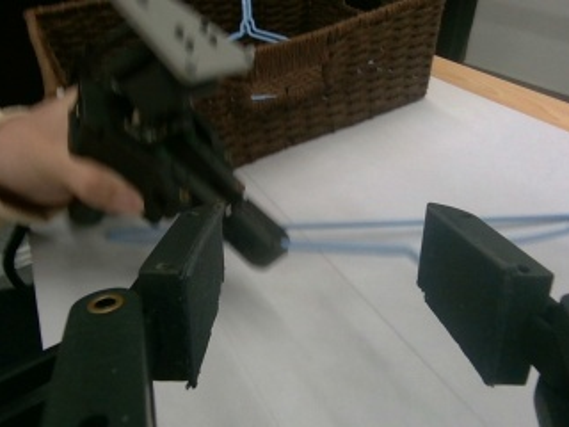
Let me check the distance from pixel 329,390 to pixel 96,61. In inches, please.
Around 8.4 inches.
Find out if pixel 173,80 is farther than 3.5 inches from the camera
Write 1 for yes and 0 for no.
1
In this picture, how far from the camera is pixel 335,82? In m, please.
Around 0.382 metres.
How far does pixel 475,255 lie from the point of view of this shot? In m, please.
Around 0.080 metres.
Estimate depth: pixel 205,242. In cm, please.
Around 8.4 centimetres.
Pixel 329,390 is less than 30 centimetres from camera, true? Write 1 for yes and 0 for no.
1
